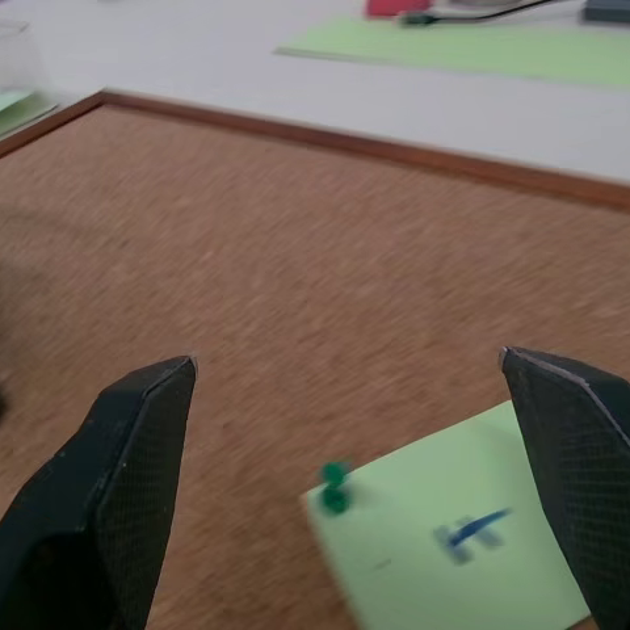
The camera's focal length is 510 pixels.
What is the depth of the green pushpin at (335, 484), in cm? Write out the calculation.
Actual span ≈ 1.3 cm
Opposite edges: (335, 462), (335, 513)
Span in the image = 513 − 462 = 51 px
Distance = focal length × actual span ÷ span in the image = 510 × 1.3 ÷ 51 = 13.0 cm
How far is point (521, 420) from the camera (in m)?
0.099
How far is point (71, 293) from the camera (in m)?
0.196
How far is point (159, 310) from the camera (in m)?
0.183
